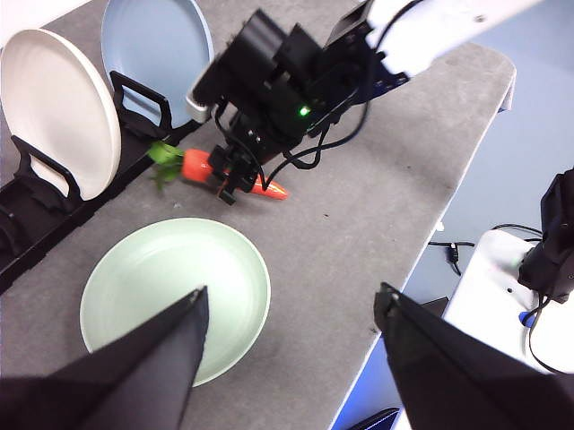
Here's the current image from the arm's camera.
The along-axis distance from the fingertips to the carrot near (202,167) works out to 40.6 cm.
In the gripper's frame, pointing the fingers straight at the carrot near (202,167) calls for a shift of 12.0 cm left and 5.6 cm down.
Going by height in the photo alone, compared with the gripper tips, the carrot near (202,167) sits higher.
